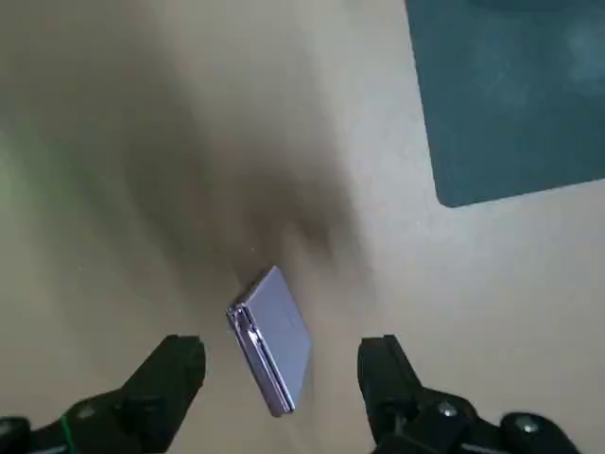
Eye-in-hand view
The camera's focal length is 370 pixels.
So how far away from us is pixel 401,26 in this picture? Round it. Don't use digits.
=> Twenty-five centimetres.
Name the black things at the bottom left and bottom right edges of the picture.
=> Gripper fingers
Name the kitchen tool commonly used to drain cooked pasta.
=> A colander
checking depth order, the phone @ 280,322 or pixel 123,378 nearer the camera?
=> The phone @ 280,322.
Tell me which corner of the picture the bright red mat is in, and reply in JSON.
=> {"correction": "The mat is dark teal, not bright red", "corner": "top right"}
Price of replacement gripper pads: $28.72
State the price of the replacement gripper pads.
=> $28.72
So how far is pixel 123,378 from the phone @ 280,322? Round it. Don't use digits.
=> Eighteen centimetres.
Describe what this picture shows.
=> A small, shiny, purplish-grey flat object stands between two black gripper fingers on a pale surface, with part of a dark teal mat at the top right.
